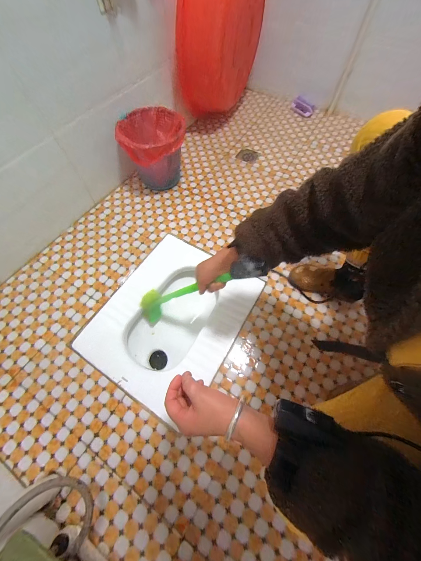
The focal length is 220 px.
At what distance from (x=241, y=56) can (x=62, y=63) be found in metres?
0.915

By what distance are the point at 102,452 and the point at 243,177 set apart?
3.722 feet

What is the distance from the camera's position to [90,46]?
70.9 cm

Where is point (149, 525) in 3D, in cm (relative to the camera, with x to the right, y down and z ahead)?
(-14.3, 57.4, 50.1)

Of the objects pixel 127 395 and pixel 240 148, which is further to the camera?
pixel 240 148

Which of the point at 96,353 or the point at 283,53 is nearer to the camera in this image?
the point at 96,353

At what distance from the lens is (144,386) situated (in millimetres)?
643

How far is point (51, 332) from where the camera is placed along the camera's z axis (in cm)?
70.9

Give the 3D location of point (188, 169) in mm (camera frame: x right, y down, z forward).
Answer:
(-103, -532, 1054)

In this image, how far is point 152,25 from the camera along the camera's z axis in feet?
2.859

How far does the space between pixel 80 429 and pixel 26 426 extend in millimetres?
150

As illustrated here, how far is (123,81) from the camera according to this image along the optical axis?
86.0cm

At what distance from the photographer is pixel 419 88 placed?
3.833ft

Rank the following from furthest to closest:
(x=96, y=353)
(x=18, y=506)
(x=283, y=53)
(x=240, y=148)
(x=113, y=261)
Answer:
(x=283, y=53), (x=240, y=148), (x=113, y=261), (x=96, y=353), (x=18, y=506)

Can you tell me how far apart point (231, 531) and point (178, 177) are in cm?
119.9

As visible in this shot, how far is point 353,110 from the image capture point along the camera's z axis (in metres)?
1.311

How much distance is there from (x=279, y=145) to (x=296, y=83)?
750 millimetres

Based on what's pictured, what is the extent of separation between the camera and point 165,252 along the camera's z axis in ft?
2.735

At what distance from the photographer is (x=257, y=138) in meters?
1.152

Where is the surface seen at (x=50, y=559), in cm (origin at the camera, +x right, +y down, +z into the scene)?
(-22.5, 39.3, 30.0)

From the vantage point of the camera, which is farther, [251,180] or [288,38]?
[288,38]

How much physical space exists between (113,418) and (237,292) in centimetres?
52.4

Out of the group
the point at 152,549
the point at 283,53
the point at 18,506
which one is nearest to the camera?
the point at 18,506
